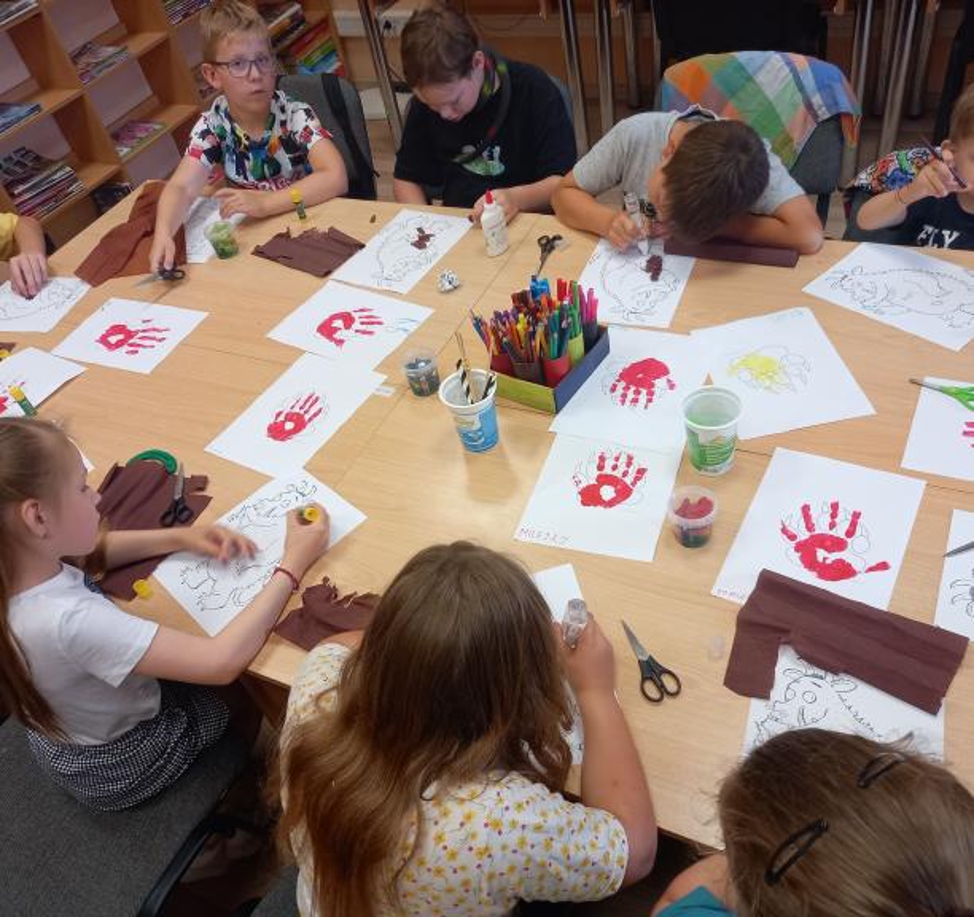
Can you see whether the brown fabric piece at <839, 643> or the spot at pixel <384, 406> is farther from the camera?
the spot at pixel <384, 406>
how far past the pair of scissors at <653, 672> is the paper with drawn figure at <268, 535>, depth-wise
approximately 0.26 m
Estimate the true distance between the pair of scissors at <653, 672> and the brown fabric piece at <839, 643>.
approximately 0.22 m
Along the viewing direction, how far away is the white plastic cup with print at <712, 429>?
approximately 1.54 m
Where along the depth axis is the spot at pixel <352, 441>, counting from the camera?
approximately 1.76 m
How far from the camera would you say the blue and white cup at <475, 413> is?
approximately 1.63 m
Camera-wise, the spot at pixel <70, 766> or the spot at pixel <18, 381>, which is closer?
the spot at pixel <70, 766>
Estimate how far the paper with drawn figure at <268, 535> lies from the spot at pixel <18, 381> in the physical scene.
approximately 0.67 m
